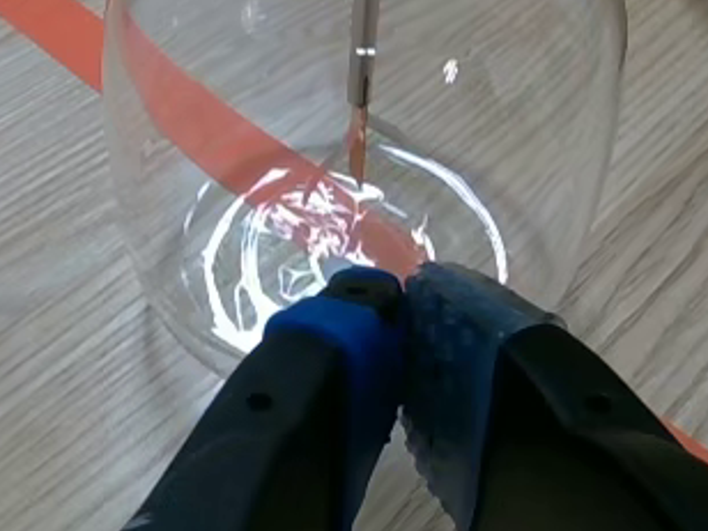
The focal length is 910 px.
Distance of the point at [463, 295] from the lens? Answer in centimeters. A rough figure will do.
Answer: That's 11 cm.
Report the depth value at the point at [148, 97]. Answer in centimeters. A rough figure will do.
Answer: 15 cm, roughly.
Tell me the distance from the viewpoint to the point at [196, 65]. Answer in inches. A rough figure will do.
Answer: That's 5 in.
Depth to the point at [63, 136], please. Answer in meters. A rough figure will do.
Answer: Close to 0.23 m.
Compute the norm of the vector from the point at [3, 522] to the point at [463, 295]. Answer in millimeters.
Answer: Best guess: 105 mm.
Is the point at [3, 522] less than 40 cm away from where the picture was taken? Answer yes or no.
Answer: Yes
